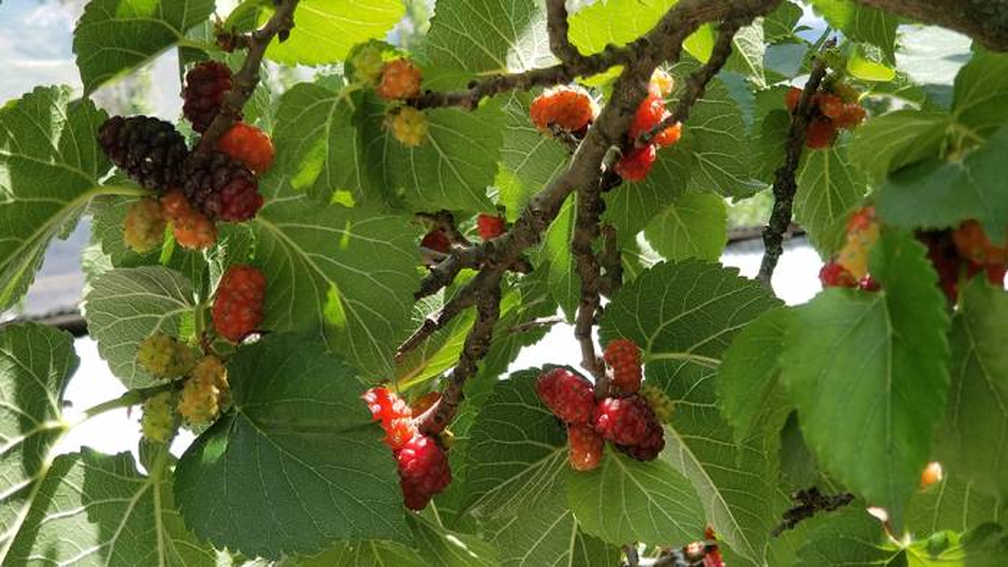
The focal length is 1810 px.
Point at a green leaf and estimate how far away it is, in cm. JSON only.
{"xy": [684, 373], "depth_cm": 50.5}
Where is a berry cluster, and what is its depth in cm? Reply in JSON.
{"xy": [187, 170], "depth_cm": 45.3}
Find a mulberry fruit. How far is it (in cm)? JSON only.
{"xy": [144, 150], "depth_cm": 45.0}
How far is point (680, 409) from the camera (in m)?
0.506
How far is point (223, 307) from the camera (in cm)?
47.2
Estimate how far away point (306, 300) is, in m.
0.476
